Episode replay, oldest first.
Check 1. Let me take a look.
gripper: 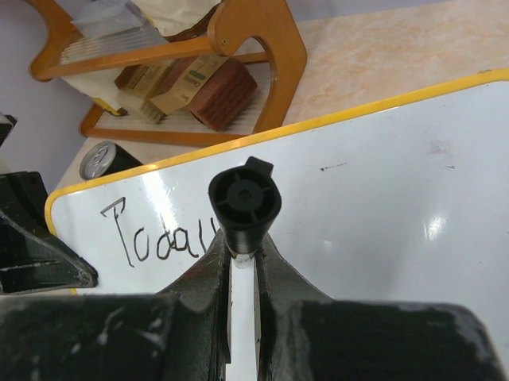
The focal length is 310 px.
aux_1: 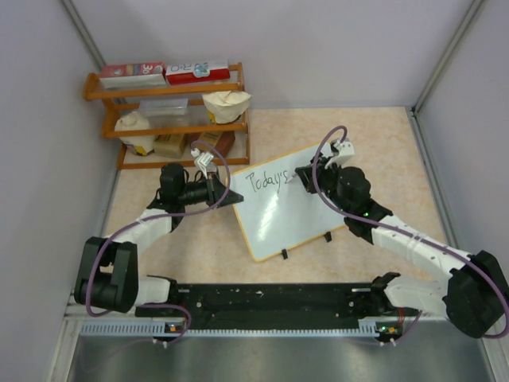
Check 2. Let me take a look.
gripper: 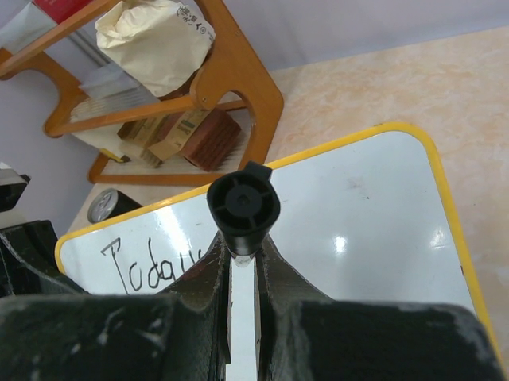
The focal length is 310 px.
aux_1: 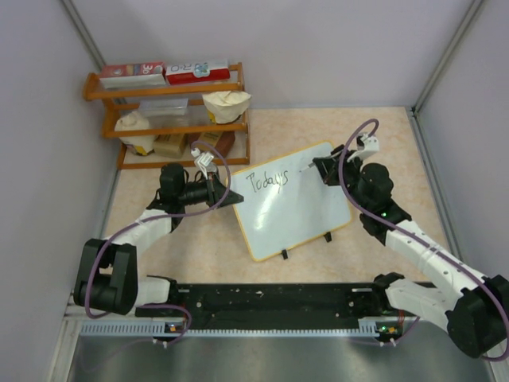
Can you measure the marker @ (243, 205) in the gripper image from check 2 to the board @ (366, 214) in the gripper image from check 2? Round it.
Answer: 15 centimeters.
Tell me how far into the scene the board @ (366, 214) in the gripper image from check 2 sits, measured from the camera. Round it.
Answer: 20 centimeters.
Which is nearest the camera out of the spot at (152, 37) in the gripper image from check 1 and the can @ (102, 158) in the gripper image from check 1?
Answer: The can @ (102, 158) in the gripper image from check 1.
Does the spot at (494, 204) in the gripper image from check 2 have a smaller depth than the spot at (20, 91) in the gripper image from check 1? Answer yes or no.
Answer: Yes.
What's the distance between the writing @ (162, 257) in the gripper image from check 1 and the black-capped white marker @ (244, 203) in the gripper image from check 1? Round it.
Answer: 18 centimeters.
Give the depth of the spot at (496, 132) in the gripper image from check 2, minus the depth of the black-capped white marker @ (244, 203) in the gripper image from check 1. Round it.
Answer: 28 centimeters.
